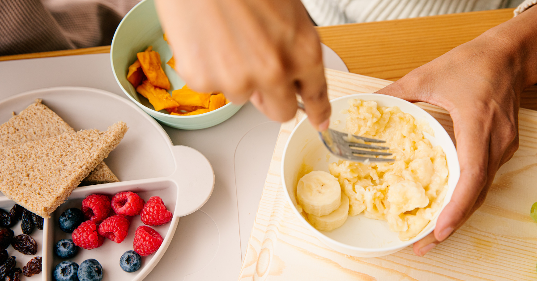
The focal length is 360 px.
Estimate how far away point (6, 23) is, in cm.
33.5
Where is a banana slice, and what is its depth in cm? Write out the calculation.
Pixel: (318, 193)
Edge pixels: (300, 178), (337, 208)
Span in the image = √((337 - 300)² + (208 - 178)²) = 48 px
Actual span ≈ 3.1 cm
Depth = focal length · actual span / span in the image = 360 · 3.1 / 48 = 23.2 cm
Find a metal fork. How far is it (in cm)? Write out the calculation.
Pixel: (351, 147)
Edge pixels: (297, 104), (392, 160)
Span in the image = √((392 - 297)² + (160 - 104)²) = 110 px
Actual span ≈ 6.8 cm
Depth = focal length · actual span / span in the image = 360 · 6.8 / 110 = 22.3 cm
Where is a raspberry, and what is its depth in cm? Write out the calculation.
Pixel: (127, 203)
Edge pixels: (112, 202), (142, 205)
Span in the image = √((142 - 112)² + (205 - 202)²) = 30 px
Actual span ≈ 2.5 cm
Depth = focal length · actual span / span in the image = 360 · 2.5 / 30 = 30.0 cm
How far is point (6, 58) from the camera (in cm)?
34.6
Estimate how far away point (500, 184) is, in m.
0.26
